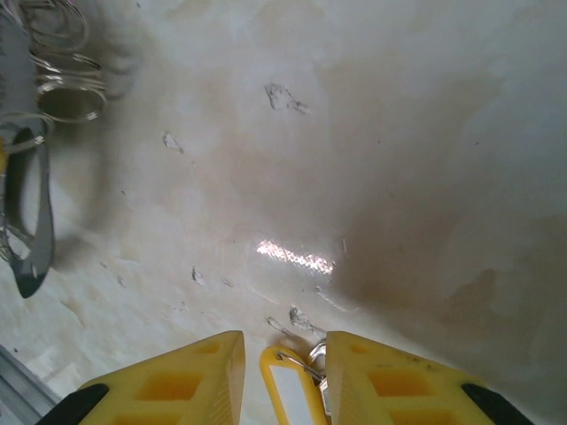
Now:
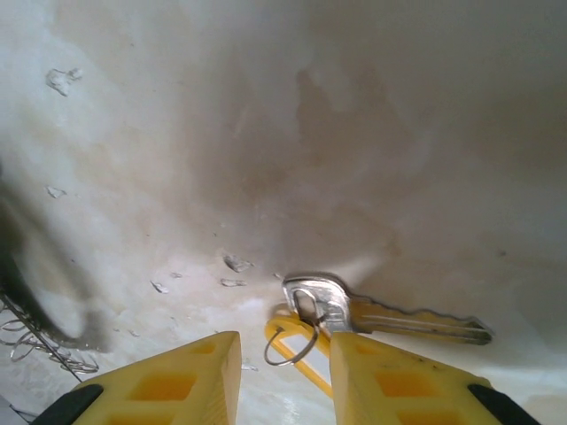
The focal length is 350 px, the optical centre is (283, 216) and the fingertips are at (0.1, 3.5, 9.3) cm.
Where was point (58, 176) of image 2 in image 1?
[191, 138]
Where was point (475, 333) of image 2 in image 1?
out of view
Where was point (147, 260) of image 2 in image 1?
[208, 252]
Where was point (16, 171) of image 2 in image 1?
[147, 98]
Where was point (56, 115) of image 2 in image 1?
[246, 108]
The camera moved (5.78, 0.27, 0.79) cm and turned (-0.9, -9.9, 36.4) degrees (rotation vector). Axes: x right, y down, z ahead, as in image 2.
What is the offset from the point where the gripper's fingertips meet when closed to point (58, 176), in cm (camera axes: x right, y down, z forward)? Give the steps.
Same point in image 1: (191, 138)
Lens distortion: small
Corrected for the turn = (191, 138) rotated by (0.9, 9.9, -36.4) degrees = (221, 185)
Parallax in x = 221 - 58 = 163 px
Pixels from centre = 221 - 283 = -62 px
Depth = (focal length * move right - pixels from centre * move ahead) / parallax = (350 * 5.78 - (-62) * 0.79) / 163 = (2023 - (-48.98)) / 163 = 2071.98 / 163 = 12.7 cm
Right of the camera = (x - centre x) * depth / focal length = (58 - 283) * 12.7 / 350 = -8.2 cm
Down from the camera = (y - centre y) * depth / focal length = (176 - 216) * 12.7 / 350 = -1.5 cm
From the fingertips = (right, down, depth) - fingertips = (-8.2, -1.5, 12.7) - (0.1, 3.5, 9.3) = (-8.3, -5.0, 3.4) cm
Is that point where the fingertips would close? no
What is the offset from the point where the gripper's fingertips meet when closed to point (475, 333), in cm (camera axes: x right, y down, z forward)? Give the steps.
Same point in image 1: out of view, so can't triangulate
Estimated depth ≈ 8.2 cm
Right of the camera = (x - centre x) * depth / focal length = (475 - 283) * 8.2 / 350 = 4.5 cm
Down from the camera = (y - centre y) * depth / focal length = (333 - 216) * 8.2 / 350 = 2.7 cm
From the fingertips = (right, down, depth) - fingertips = (4.5, 2.7, 8.2) - (0.1, 3.5, 9.3) = (4.4, -0.8, -1.1) cm
Is that point where the fingertips would close? maybe
